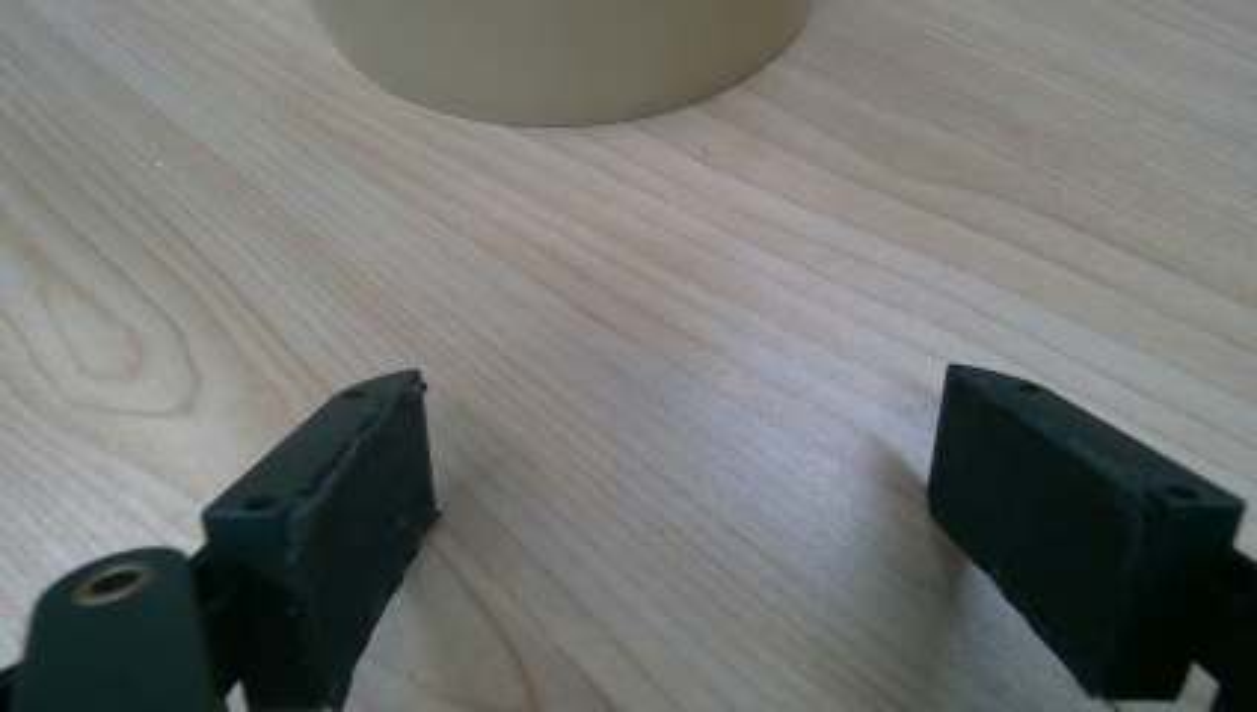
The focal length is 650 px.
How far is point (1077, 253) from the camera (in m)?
0.125
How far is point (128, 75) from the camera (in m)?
0.149
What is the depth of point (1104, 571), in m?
0.063
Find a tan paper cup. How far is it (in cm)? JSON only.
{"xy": [544, 63], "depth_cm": 12.8}
